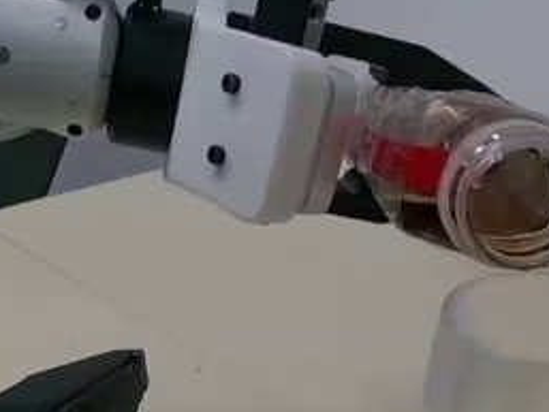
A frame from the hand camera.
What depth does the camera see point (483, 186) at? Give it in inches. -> 8.3 in
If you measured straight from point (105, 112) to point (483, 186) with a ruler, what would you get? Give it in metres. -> 0.120 m
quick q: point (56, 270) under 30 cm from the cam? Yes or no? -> no
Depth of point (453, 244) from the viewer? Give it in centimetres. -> 22.4 cm
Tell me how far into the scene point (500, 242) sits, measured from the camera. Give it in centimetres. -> 21.8 cm
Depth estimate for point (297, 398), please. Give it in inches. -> 18.3 in
